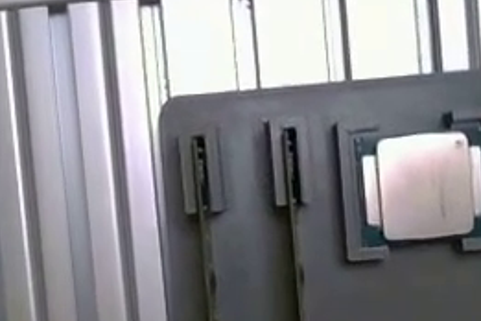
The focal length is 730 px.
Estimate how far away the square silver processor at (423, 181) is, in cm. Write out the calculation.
Real size ~ 4.2 cm
Endpoints: (419, 135), (428, 238)
Apparent size = sqrt((428 - 419)**2 + (238 - 135)**2) = 103 px
Depth = focal length * real size / apparent size = 730 * 4.2 / 103 = 29.8 cm
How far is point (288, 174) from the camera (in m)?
0.281
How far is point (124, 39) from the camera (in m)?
0.315
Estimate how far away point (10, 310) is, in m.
0.320
